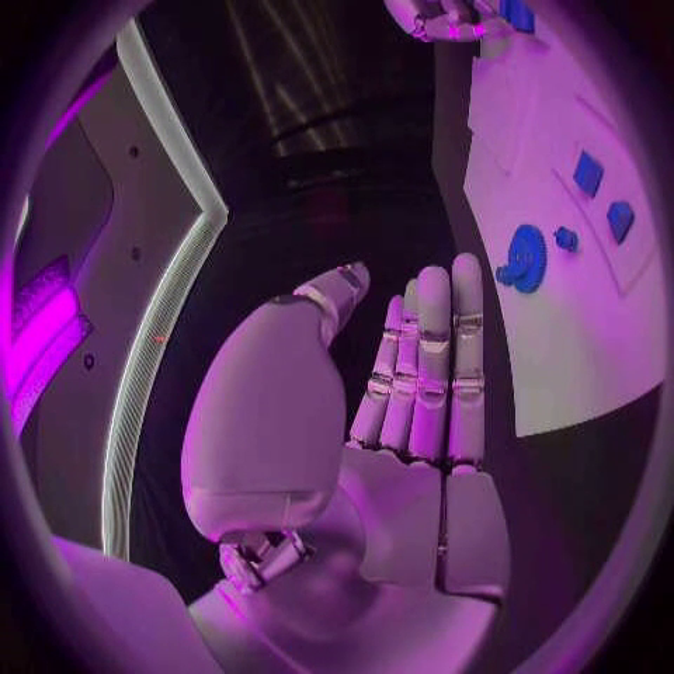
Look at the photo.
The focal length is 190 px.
**Can you tell me which is farther away, the spot at pixel (x=169, y=319) or the spot at pixel (x=197, y=267)?**
The spot at pixel (x=197, y=267)

**What's the z-distance of the spot at pixel (x=204, y=194) from the camera, in m?**
Around 1.38 m

**how far is the spot at pixel (x=169, y=319) from the spot at pixel (x=201, y=167) in real life
(in m)**
Around 1.24 m

**depth of the spot at pixel (x=194, y=172)
(in m)**
Around 1.24 m

**Find the depth of the spot at pixel (x=187, y=263). (in m)**
Around 1.30 m

**What distance is the spot at pixel (x=201, y=167) from the camera at, in m?**
Around 1.30 m

